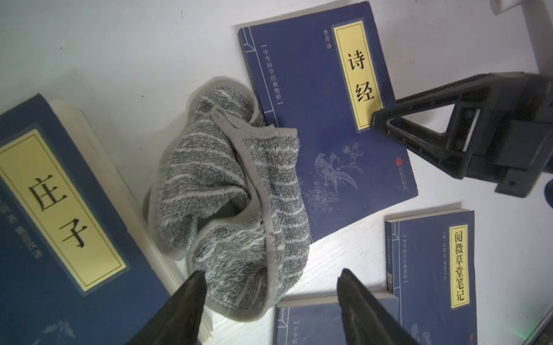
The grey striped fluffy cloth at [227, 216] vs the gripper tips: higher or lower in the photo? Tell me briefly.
In the photo, the grey striped fluffy cloth at [227, 216] appears higher than the gripper tips.
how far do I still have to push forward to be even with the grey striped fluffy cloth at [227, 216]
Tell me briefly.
Estimated 46mm.
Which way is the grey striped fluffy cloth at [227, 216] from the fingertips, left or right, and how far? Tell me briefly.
Best guess: 33mm left.
